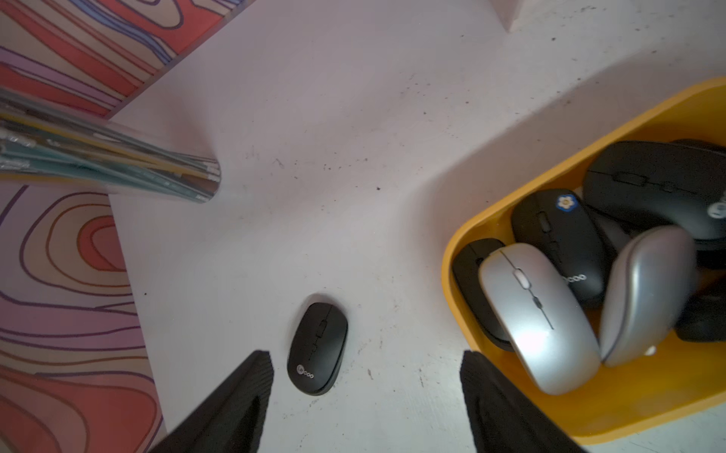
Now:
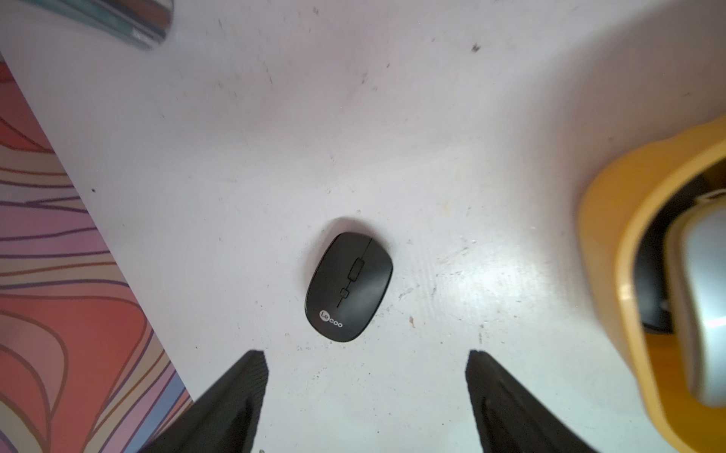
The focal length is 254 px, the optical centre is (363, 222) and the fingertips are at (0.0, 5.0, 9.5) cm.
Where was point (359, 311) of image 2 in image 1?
[324, 362]
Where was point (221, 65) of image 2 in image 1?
[243, 206]
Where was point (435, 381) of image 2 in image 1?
[396, 433]
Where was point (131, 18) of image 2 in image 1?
[197, 189]
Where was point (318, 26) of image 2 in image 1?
[297, 184]
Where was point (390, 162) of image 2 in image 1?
[341, 253]
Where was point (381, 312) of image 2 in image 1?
[347, 369]
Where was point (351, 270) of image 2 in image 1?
[318, 329]
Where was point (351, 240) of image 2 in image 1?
[318, 307]
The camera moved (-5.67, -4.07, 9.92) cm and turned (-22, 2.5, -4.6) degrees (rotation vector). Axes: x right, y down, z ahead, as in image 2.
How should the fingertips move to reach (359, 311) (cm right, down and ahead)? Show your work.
Same point in image 1: (324, 362)
Lens distortion: small, but non-square pixels can throw off triangulation
Depth ~ 19.8 cm
Right of the camera ~ -0.4 cm
Down from the camera ~ 6.5 cm
Offset = (right, down, depth) - fingertips = (-0.4, 6.5, 19.8) - (0.0, 5.0, 9.5) = (-0.4, 1.5, 10.3) cm
Is that point where the fingertips would close? no
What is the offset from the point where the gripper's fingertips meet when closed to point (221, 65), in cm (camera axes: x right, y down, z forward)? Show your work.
Same point in image 1: (243, 206)
Lens distortion: small, but non-square pixels can throw off triangulation
Depth ~ 19.7 cm
Right of the camera ~ -11.1 cm
Down from the camera ~ -11.5 cm
Offset = (right, down, depth) - fingertips = (-11.1, -11.5, 19.7) - (0.0, 5.0, 9.5) = (-11.1, -16.5, 10.2) cm
Is that point where the fingertips would close? no
